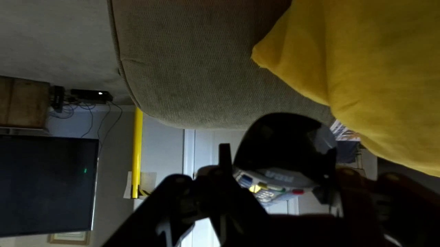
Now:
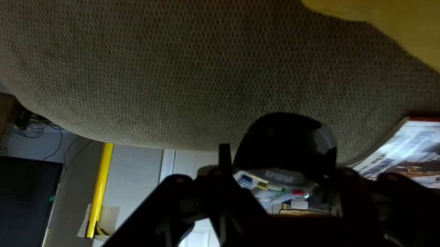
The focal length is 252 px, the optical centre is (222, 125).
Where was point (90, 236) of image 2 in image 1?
[135, 197]
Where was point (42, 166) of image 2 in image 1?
[82, 143]
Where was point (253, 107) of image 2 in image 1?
[266, 110]
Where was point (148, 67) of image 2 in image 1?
[217, 97]
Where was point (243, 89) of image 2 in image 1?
[261, 103]
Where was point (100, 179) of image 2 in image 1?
[137, 150]
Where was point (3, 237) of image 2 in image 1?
[60, 202]
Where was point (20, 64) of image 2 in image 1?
[156, 98]
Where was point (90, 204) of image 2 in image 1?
[131, 171]
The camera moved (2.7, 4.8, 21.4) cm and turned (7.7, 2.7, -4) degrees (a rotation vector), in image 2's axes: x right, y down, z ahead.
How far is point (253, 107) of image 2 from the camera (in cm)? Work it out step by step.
In image 1: (266, 110)
Lens distortion: small
Corrected for the turn = (266, 110) rotated by (-7.7, -2.7, 4) degrees = (254, 147)
Disparity in y = 147 - 107 = 40 px
Pixels from centre = 147 - 125 = 22 px
Depth = (focal length × move down - pixels from centre × move ahead) / disparity = (252 × 4.8 - 22 × 21.4) / 40 = (1209.6 - 470.8) / 40 = 738.8 / 40 = 18.5 cm
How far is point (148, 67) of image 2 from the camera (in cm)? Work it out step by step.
In image 1: (217, 97)
Lens distortion: small
Corrected for the turn = (217, 97) rotated by (-7.7, -2.7, 4) degrees = (206, 130)
Disparity in y = 130 - 67 = 63 px
Pixels from centre = 130 - 125 = 5 px
Depth = (focal length × move down - pixels from centre × move ahead) / disparity = (252 × 4.8 - 5 × 21.4) / 63 = (1209.6 - 107) / 63 = 1102.6 / 63 = 17.5 cm
